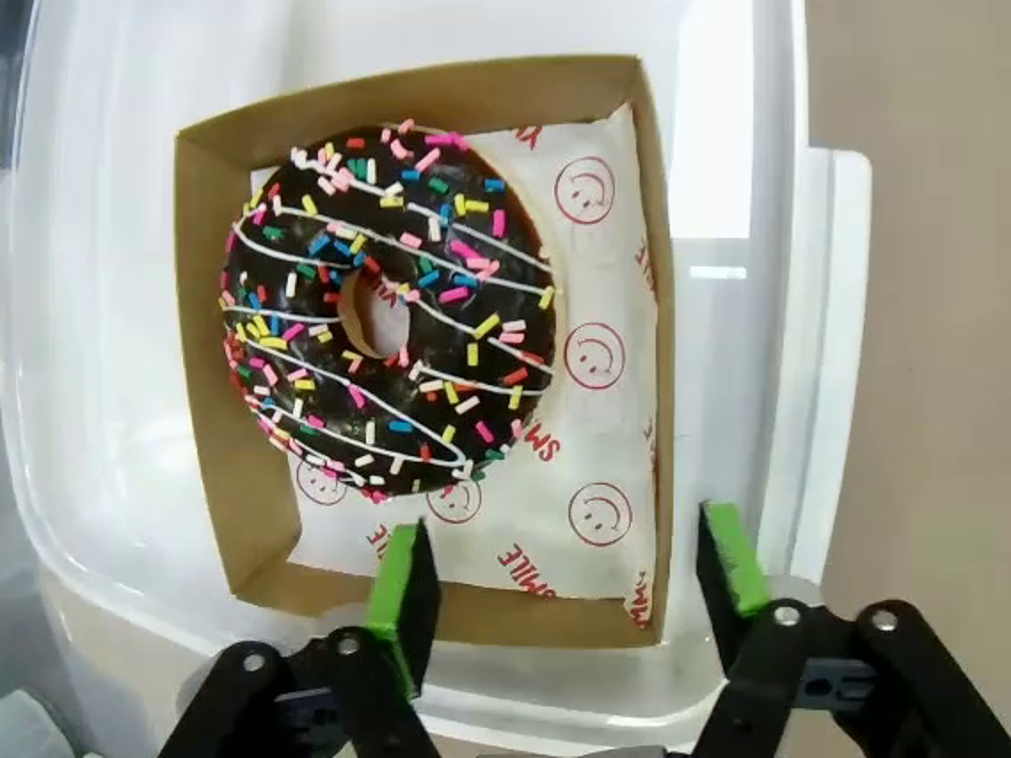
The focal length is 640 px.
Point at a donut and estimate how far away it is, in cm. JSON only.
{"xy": [393, 208], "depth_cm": 13.7}
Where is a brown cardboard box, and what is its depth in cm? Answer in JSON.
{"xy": [548, 89], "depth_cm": 14.5}
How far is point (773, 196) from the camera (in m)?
0.15
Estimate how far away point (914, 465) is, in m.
0.17
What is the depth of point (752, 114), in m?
0.15
